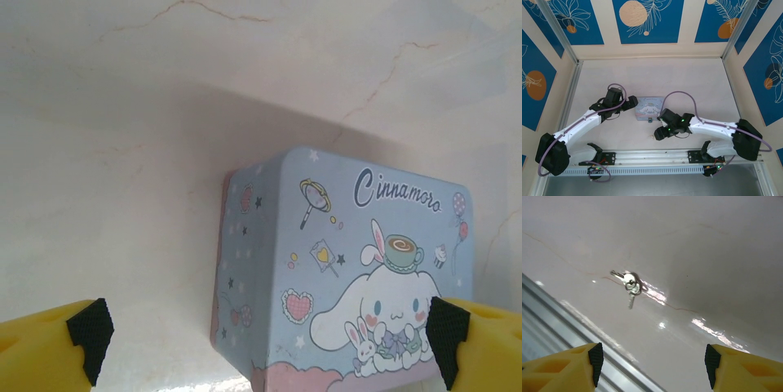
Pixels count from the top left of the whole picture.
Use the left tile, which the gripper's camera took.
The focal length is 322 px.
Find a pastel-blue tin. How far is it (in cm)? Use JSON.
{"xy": [343, 236], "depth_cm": 17.2}
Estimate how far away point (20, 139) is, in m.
0.166
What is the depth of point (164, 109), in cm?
20.5
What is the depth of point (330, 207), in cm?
16.9
